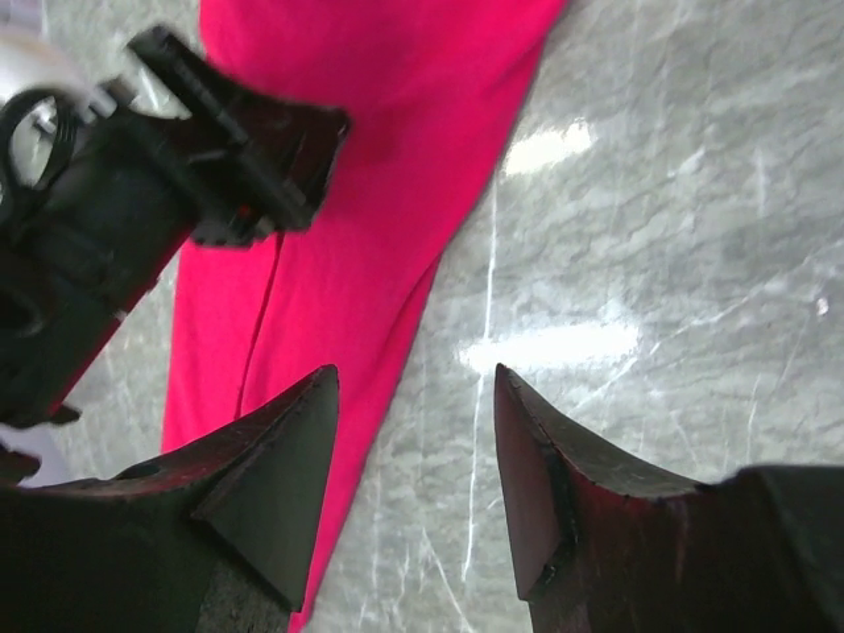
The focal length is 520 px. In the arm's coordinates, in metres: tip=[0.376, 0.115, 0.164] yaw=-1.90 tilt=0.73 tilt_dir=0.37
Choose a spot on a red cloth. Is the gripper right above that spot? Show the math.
Red cloth: pixel (429, 75)
Where the gripper would land: (571, 265)
Error right in the picture: about -0.079 m
Error up in the picture: about 0.096 m
Picture right, in the arm's axes = (cos(yaw), sin(yaw)) = (cos(-1.90), sin(-1.90)) = (-0.323, -0.946)
Picture up, in the arm's axes = (-sin(yaw), cos(yaw)) = (0.946, -0.323)
Move = error right * picture right + error up * picture up = -0.079 * (-0.323, -0.946) + 0.096 * (0.946, -0.323) = (0.116, 0.044) m
Goal = tip + move = (0.376, 0.115) + (0.116, 0.044) = (0.492, 0.159) m
Distance to move = sqrt(0.116^2 + 0.044^2) = 0.124 m
Lined up (within 0.02 m)? 0.124 >= 0.02, so no
